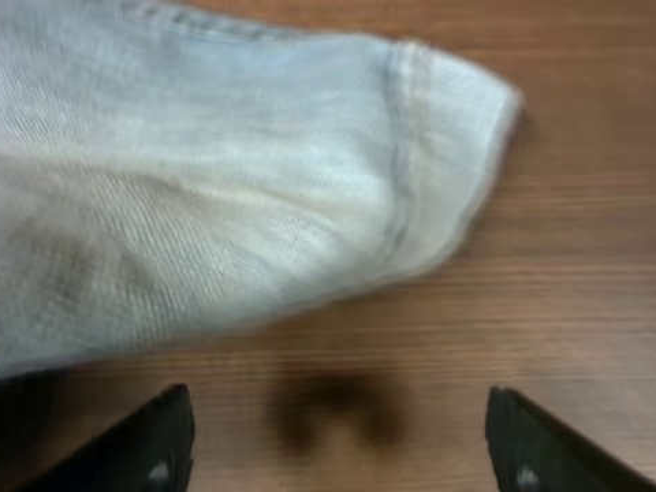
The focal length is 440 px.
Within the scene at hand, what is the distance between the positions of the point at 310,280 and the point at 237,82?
6.7cm

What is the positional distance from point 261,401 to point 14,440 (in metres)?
0.066

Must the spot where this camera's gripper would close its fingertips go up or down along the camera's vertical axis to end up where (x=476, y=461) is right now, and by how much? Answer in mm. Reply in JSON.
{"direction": "down", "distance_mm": 23}

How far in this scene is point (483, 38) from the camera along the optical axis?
0.464ft

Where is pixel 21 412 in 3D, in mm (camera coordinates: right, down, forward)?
(-82, 45, 122)

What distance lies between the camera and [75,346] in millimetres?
122

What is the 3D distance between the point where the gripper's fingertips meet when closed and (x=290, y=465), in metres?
0.036

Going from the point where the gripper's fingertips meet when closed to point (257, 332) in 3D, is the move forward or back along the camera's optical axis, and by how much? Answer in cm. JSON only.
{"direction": "forward", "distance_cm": 3.0}

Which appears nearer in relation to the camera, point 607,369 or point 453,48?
point 607,369

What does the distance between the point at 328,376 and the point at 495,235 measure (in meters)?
0.063

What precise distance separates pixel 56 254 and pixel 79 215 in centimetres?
1.2

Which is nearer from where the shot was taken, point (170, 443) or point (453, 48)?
point (170, 443)

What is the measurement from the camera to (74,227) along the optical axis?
12.3 centimetres

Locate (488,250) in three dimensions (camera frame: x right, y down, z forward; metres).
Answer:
(0.047, 0.001, 0.128)

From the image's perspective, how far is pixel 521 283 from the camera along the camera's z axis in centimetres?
12.6

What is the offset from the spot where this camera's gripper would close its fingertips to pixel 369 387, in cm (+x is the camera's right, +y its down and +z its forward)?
(0.7, 0.4, 2.6)

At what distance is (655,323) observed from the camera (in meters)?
0.122

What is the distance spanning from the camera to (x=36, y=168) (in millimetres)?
132

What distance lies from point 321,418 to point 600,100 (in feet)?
0.426

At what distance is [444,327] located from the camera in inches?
4.87

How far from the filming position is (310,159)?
13.4 centimetres

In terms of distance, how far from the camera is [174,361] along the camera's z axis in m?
0.124

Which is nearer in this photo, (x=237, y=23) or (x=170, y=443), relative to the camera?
(x=170, y=443)

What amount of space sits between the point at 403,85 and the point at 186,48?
0.070 m

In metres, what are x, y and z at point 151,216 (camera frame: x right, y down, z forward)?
(-0.050, -0.008, 0.128)

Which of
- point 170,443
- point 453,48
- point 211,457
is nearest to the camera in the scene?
point 170,443

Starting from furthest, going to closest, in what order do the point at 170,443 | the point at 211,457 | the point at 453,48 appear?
the point at 453,48, the point at 211,457, the point at 170,443
